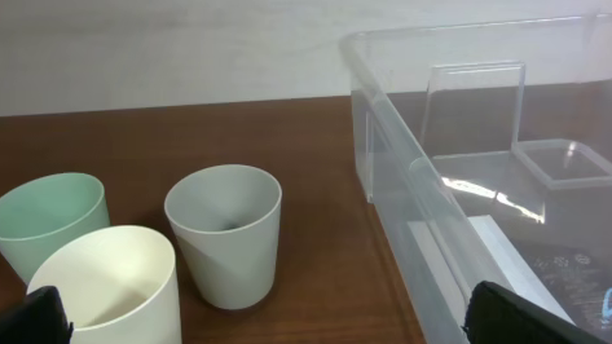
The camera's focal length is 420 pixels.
1. which is deeper the spot at x=124, y=179 or the spot at x=428, y=164
Tell me briefly.
Probably the spot at x=124, y=179.
2. Which is nearer to us in this shot, the spot at x=444, y=149 or the spot at x=70, y=40? Tell me briefly.
Closer: the spot at x=444, y=149
3. Please give distance of the spot at x=428, y=164 from the spot at x=346, y=56. Measure in mm. A rough figure will do. Tell me briefly.
About 190 mm apart.
4. Are the camera and the spot at x=179, y=40 separated by more than 1000 mm? Yes or no?
no
5. Could you work out the distance between the spot at x=444, y=149 and the spot at x=70, y=40? Measure in mm. A rough figure will do. Tell me briefly.
Roughly 517 mm.
6. What's the range from the camera to the spot at x=379, y=248? Measure in mm. A rough figure will do. Answer in a sentence.
That's 356 mm.
7. Report the depth value at the spot at x=346, y=56. Measure in mm. A rough figure will do. Tell me briefly.
Maybe 372 mm.
